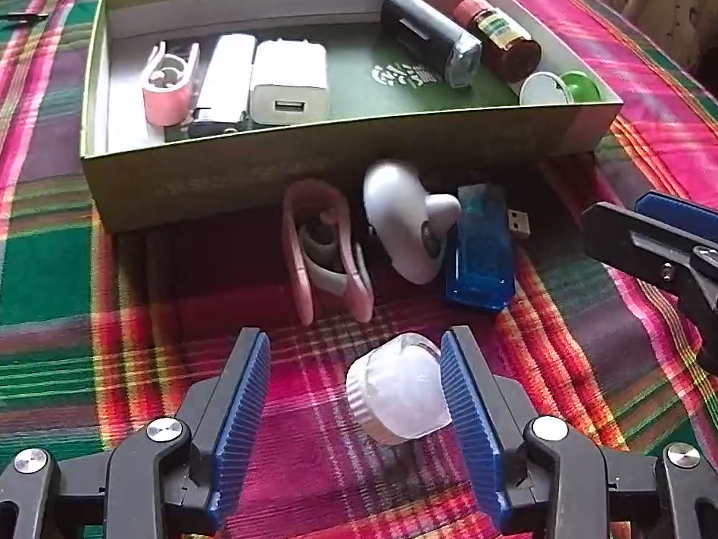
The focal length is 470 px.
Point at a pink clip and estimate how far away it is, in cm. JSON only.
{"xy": [313, 255], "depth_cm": 14.4}
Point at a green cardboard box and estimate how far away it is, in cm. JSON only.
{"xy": [148, 177], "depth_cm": 13.5}
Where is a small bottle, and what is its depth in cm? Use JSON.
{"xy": [510, 54], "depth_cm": 23.6}
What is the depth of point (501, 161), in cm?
20.1
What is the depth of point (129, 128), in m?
0.181
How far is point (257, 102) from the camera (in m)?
0.185
